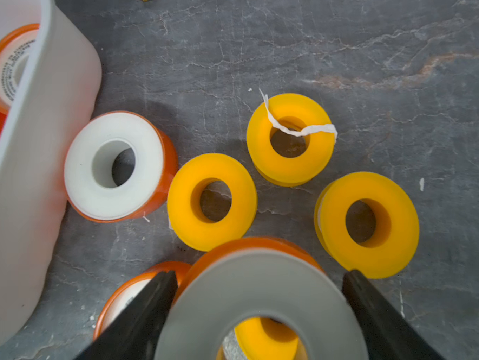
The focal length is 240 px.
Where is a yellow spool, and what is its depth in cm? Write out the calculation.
Location: (383, 255)
Edge pixels: (336, 259), (400, 188)
Size in the image = √((400 − 336)² + (259 − 188)²) = 96 px
Real size ≈ 5.7 cm
Distance = focal length × real size ÷ size in the image = 240 × 5.7 ÷ 96 = 14.2 cm
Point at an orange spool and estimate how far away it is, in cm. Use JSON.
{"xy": [123, 294], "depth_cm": 14.3}
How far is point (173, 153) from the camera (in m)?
0.18
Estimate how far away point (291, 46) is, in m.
0.20
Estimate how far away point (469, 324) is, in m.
0.15
